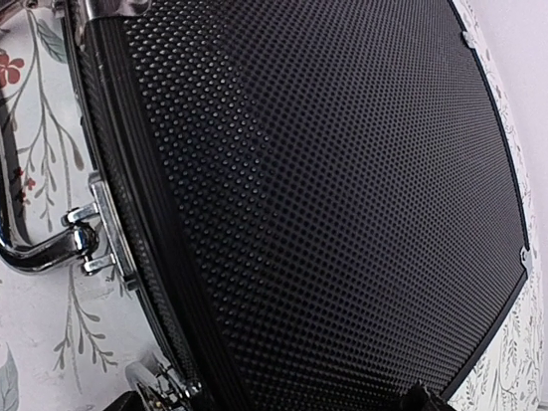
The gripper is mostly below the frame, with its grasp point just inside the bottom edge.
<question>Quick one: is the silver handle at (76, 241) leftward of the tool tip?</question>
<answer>Yes</answer>
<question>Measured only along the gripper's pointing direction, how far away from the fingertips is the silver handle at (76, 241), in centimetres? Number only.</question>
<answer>1.8</answer>
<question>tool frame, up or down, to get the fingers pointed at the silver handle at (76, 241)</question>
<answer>up</answer>
